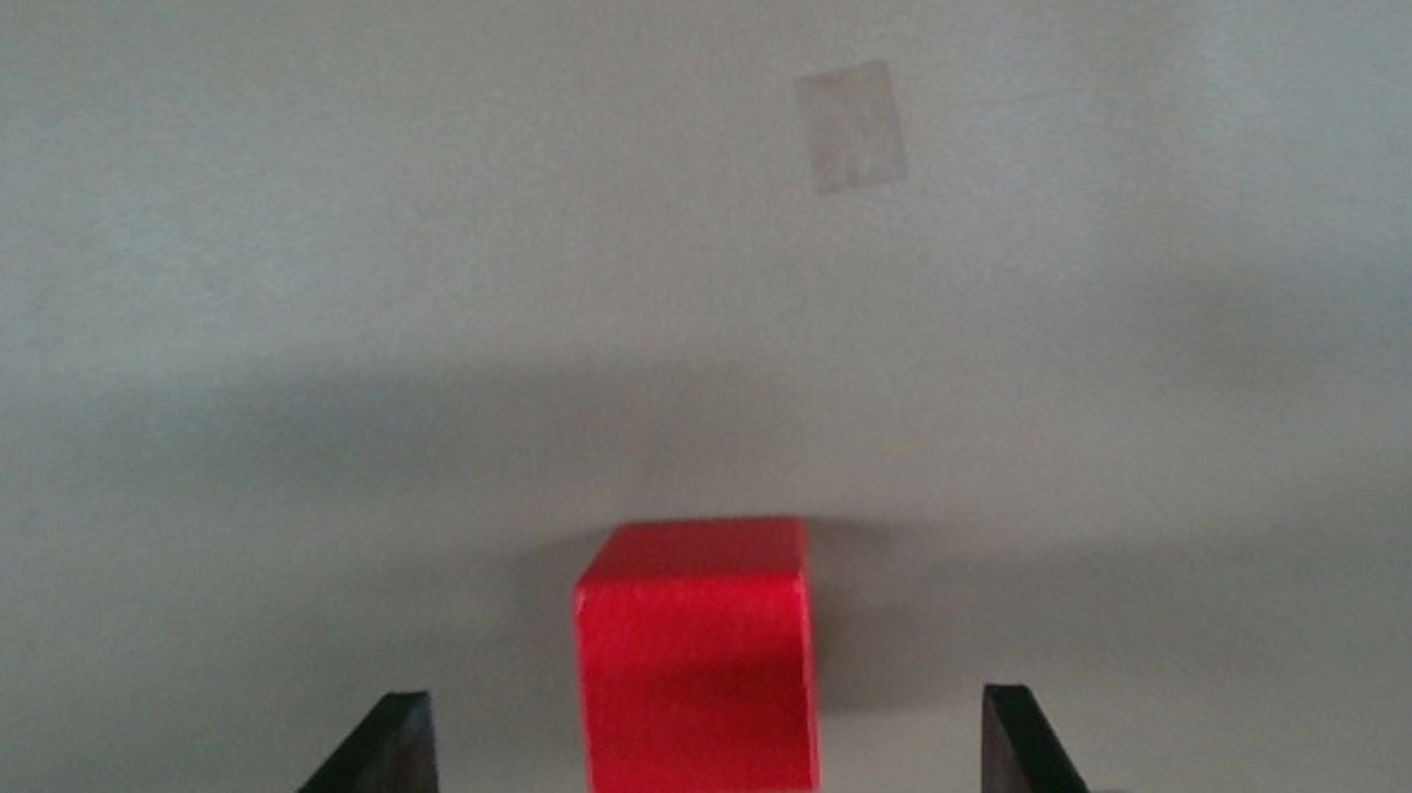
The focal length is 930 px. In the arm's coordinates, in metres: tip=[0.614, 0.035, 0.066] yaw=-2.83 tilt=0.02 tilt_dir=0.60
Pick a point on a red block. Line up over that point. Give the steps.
Red block: at (694, 622)
Going straight down, the gripper lands at: (725, 644)
Error right in the image ≈ -0.007 m
Error up in the image ≈ 0.004 m
Image right, in the arm's axes = (cos(yaw), sin(yaw)) = (cos(-2.83), sin(-2.83)) = (-0.952, -0.307)
Image up, in the arm's axes = (-sin(yaw), cos(yaw)) = (0.307, -0.952)
Move = error right * image right + error up * image up = -0.007 * (-0.952, -0.307) + 0.004 * (0.307, -0.952) = (0.008, -0.002) m
New position = tip + move = (0.614, 0.035) + (0.008, -0.002) = (0.622, 0.033) m
Distance to move = sqrt(0.008^2 + (-0.002)^2) = 0.008 m
Lined up before moving (within 0.02 m)? 0.008 < 0.02, so yes
